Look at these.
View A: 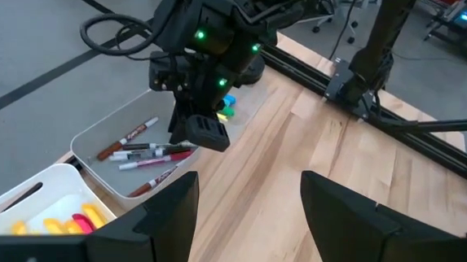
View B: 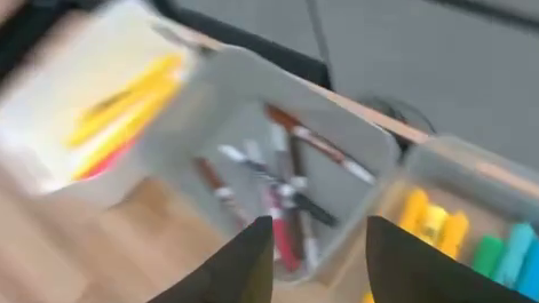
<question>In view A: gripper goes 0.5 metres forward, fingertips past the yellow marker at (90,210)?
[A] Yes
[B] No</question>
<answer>A</answer>
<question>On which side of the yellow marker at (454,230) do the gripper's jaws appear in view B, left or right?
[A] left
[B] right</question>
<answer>A</answer>
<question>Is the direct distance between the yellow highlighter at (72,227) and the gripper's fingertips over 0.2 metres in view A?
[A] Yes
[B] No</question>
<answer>A</answer>
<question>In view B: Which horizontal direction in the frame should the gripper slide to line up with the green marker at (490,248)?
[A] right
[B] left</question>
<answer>A</answer>
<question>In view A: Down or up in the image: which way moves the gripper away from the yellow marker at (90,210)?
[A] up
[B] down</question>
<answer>A</answer>
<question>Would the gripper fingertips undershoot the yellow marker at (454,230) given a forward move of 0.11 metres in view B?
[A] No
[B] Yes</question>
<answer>B</answer>
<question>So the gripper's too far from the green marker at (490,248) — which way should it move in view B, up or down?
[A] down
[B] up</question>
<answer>A</answer>
